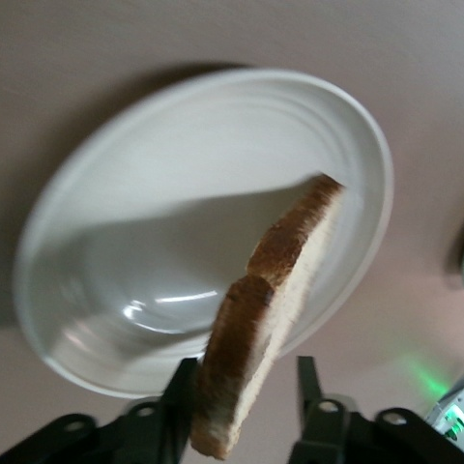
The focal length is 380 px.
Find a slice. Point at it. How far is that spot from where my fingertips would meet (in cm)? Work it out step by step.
Where the fingertips would meet: pixel (249, 377), depth ≈ 16.4 cm
Slice: pixel (262, 304), depth ≈ 13.4 cm
Forward = object depth - fingertip depth = 13.4 - 16.4 = -3.0 cm
Right of the fingertips ≈ 0.7 cm
Down from the fingertips ≈ -3.8 cm
Distance = √(forward² + right² + down²) = √((-3.0)² + 0.7² + (-3.8)²) = 4.9 cm
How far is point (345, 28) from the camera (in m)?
0.18
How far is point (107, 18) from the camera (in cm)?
13.0
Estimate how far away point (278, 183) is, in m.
0.20
